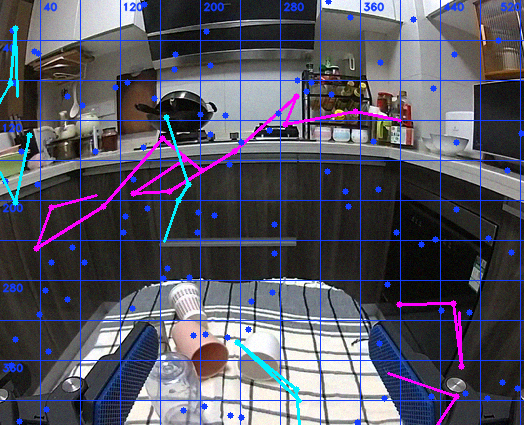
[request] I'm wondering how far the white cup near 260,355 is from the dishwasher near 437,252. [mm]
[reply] Roughly 657 millimeters in a straight line.
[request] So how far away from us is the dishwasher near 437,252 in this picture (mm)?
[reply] The camera is 762 millimeters from the dishwasher near 437,252.
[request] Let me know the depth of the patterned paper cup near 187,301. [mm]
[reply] Close to 565 millimeters.
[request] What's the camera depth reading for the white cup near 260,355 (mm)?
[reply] 409 millimeters or so.
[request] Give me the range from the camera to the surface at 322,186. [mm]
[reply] It's 1134 millimeters away.
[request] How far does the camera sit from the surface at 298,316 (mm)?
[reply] Looks like 599 millimeters.
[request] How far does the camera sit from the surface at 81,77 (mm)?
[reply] 1423 millimeters or so.
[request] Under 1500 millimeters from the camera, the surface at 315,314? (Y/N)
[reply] Y.
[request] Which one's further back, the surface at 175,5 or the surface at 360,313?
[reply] The surface at 175,5 is deeper.
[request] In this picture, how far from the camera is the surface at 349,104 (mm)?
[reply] It's about 1420 millimeters away.
